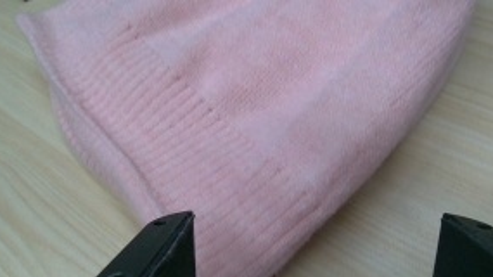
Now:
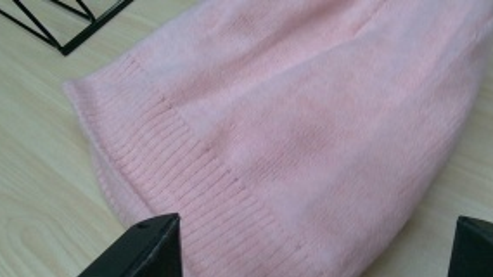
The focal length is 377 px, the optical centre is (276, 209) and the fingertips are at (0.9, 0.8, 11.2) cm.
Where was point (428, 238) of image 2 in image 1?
[420, 168]
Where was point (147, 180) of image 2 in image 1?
[112, 114]
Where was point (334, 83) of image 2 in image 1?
[317, 3]
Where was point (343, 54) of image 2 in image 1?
out of view
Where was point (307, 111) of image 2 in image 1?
[287, 33]
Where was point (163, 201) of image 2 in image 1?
[129, 135]
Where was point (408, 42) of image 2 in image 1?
out of view
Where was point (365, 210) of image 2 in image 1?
[353, 124]
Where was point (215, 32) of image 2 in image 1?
out of view
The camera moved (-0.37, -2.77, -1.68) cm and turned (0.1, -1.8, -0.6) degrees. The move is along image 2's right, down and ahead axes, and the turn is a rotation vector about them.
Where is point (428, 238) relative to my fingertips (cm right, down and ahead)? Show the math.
Match in image 1: (420, 168)
Lens distortion: small
With the camera's turn undone = (420, 168) rotated by (-0.1, 1.8, 0.6) degrees = (434, 170)
Disparity in y = 170 − 238 = -68 px
Pixels from centre = 170 − 209 = -39 px
Depth = (focal length × move down − pixels from centre × move ahead) ÷ disparity = (377 × (-2.77) − (-39) × (-1.68)) ÷ (-68) = (-1044.29 − 65.52) ÷ (-68) = -1109.81 ÷ (-68) = 16.3 cm
Right of the camera = (x − centre x) × depth ÷ focal length = (428 − 276) × 16.3 ÷ 377 = 6.6 cm
Down from the camera = (y − centre y) × depth ÷ focal length = (238 − 209) × 16.3 ÷ 377 = 1.3 cm
Offset = (right, down, depth) − fingertips = (6.6, 1.3, 16.3) − (0.9, 0.8, 11.2) = (5.7, 0.5, 5.1) cm
Is that point where the fingertips would close? no
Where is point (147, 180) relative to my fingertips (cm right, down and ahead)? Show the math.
Match in image 1: (112, 114)
Lens distortion: small
With the camera's turn undone = (112, 114) rotated by (-0.1, 1.8, 0.6) degrees = (127, 114)
Disparity in y = 114 − 180 = -66 px
Pixels from centre = 114 − 209 = -95 px
Depth = (focal length × move down − pixels from centre × move ahead) ÷ disparity = (377 × (-2.77) − (-95) × (-1.68)) ÷ (-66) = (-1044.29 − 159.6) ÷ (-66) = -1203.89 ÷ (-66) = 18.2 cm
Right of the camera = (x − centre x) × depth ÷ focal length = (147 − 276) × 18.2 ÷ 377 = -6.2 cm
Down from the camera = (y − centre y) × depth ÷ focal length = (180 − 209) × 18.2 ÷ 377 = -1.4 cm
Offset = (right, down, depth) − fingertips = (-6.2, -1.4, 18.2) − (0.9, 0.8, 11.2) = (-7.1, -2.2, 7.0) cm
Is that point where the fingertips would close? no
